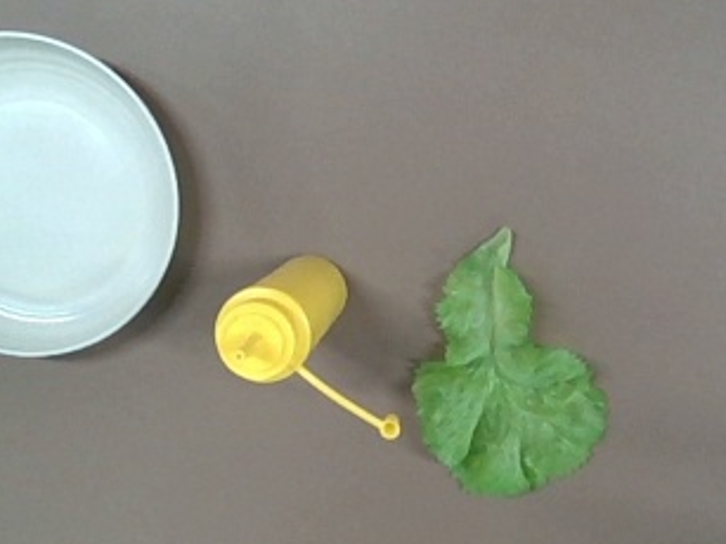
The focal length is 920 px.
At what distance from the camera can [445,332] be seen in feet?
1.878

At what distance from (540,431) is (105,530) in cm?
30.2

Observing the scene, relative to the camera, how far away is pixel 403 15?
0.557 m

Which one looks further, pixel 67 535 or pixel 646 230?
pixel 67 535

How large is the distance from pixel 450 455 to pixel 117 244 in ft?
0.818

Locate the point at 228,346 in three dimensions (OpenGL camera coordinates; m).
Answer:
(-0.063, -0.036, -0.444)

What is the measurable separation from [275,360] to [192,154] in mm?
196

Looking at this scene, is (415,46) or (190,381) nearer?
(415,46)

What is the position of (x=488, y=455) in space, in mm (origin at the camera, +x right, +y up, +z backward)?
(81, -117, -580)

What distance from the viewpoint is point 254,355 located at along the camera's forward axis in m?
0.442

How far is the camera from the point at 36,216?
60.0cm

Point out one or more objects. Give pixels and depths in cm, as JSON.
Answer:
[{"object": "lettuce leaf", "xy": [504, 386], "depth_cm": 56.8}, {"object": "beige plate", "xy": [22, 190], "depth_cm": 59.8}, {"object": "yellow squeeze bottle", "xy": [277, 322], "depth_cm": 44.0}]

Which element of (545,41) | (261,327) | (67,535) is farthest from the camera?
(67,535)

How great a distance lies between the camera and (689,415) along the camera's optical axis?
1.880ft

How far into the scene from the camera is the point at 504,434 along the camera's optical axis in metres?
0.576

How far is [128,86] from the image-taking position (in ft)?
1.918

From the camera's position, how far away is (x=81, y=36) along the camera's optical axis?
583 millimetres

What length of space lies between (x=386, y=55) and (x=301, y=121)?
6.7 centimetres
